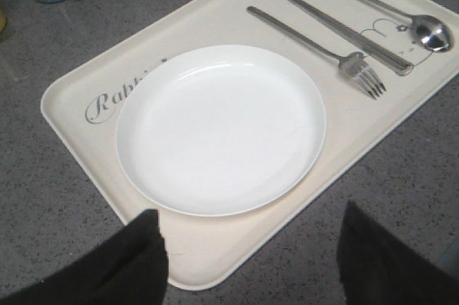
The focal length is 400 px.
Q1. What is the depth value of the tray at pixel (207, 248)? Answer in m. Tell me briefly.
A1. Roughly 0.306 meters from the viewpoint.

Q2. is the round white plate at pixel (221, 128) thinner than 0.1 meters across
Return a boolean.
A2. False

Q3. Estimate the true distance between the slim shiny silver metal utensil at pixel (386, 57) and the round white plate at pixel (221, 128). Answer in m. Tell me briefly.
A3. Just about 0.179 meters.

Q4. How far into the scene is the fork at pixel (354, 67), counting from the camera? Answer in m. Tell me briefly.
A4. The camera is 0.385 meters from the fork at pixel (354, 67).

